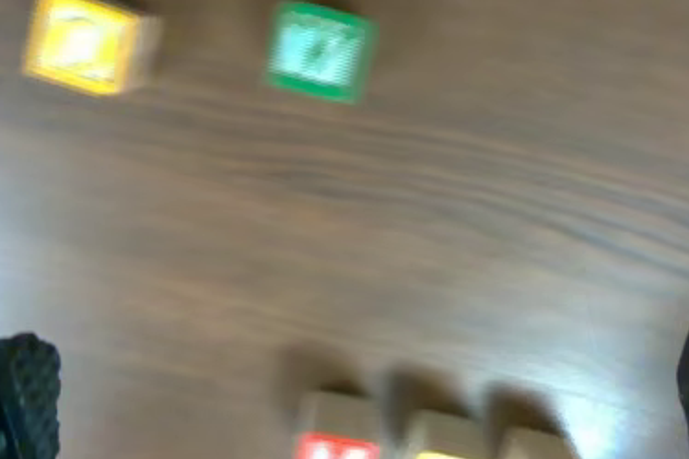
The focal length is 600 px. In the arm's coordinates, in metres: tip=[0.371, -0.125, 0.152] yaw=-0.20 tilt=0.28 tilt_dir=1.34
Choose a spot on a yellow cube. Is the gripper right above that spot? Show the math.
Yellow cube: pixel (94, 39)
Going straight down, the gripper lands at: (346, 164)
Error right in the image ≈ -0.091 m
Error up in the image ≈ 0.052 m
Image right, in the arm's axes = (cos(yaw), sin(yaw)) = (cos(-0.20), sin(-0.20)) = (0.980, -0.199)
Image up, in the arm's axes = (-sin(yaw), cos(yaw)) = (0.199, 0.980)
Move = error right × image right + error up × image up = -0.091 × (0.980, -0.199) + 0.052 × (0.199, 0.980) = (-0.079, 0.069) m
New position = tip + move = (0.371, -0.125) + (-0.079, 0.069) = (0.292, -0.056) m
Distance to move = √((-0.079)² + 0.069²) = 0.105 m
Lined up (within 0.02 m)? 0.105 ≥ 0.02, so no
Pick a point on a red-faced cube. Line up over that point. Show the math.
Red-faced cube: pixel (339, 417)
Going straight down, the gripper lands at: (346, 164)
Error right in the image ≈ -0.003 m
Error up in the image ≈ -0.111 m
Image right, in the arm's axes = (cos(yaw), sin(yaw)) = (cos(-0.20), sin(-0.20)) = (0.980, -0.199)
Image up, in the arm's axes = (-sin(yaw), cos(yaw)) = (0.199, 0.980)
Move = error right × image right + error up × image up = -0.003 × (0.980, -0.199) + (-0.111) × (0.199, 0.980) = (-0.025, -0.108) m
New position = tip + move = (0.371, -0.125) + (-0.025, -0.108) = (0.346, -0.233) m
Distance to move = √((-0.025)² + (-0.108)²) = 0.111 m
Lined up already (within 0.02 m)? 0.111 ≥ 0.02, so no
